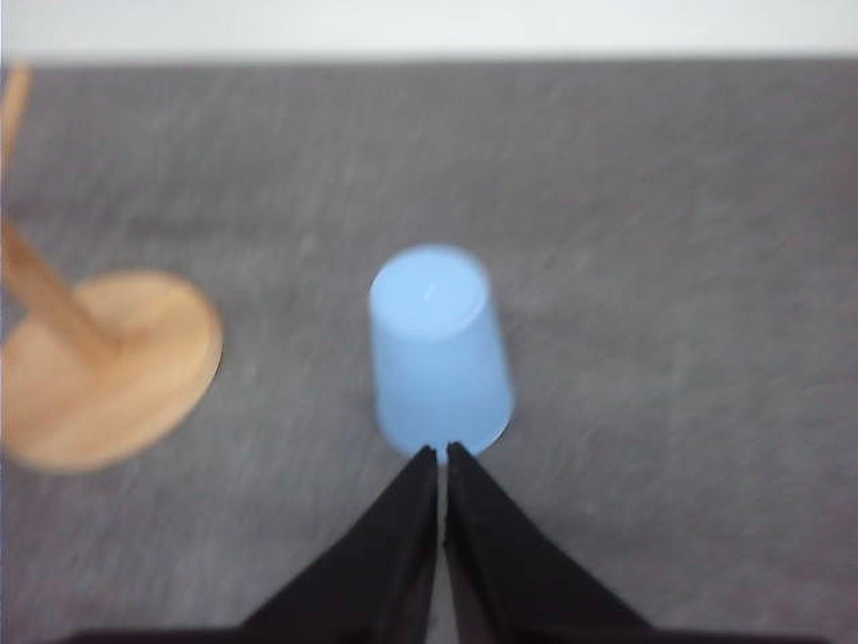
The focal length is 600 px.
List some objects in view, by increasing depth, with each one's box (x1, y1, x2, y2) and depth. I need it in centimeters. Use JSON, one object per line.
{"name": "blue plastic cup", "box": [369, 244, 513, 462], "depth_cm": 29.2}
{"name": "wooden mug holder", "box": [1, 68, 223, 472], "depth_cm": 39.1}

